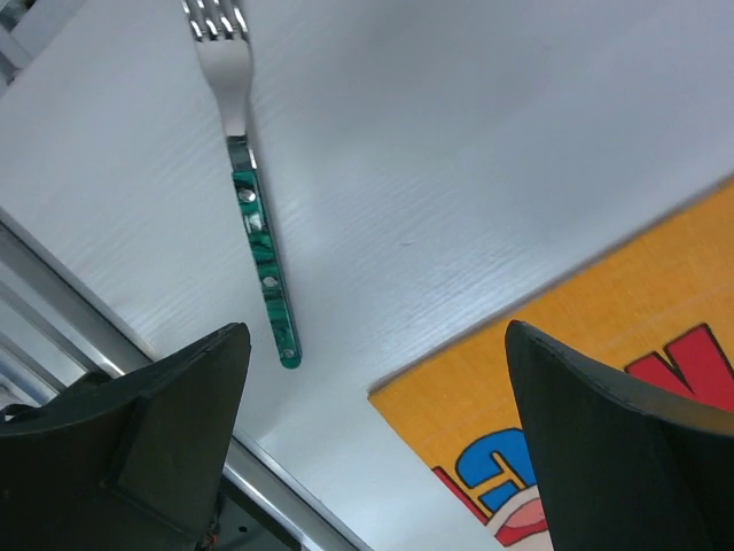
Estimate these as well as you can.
### how much left or right till im lined up with the fork
That's 6.9 cm left.

### How far does the TCP still need to travel forward to reach the level of the fork?
12.5 cm more.

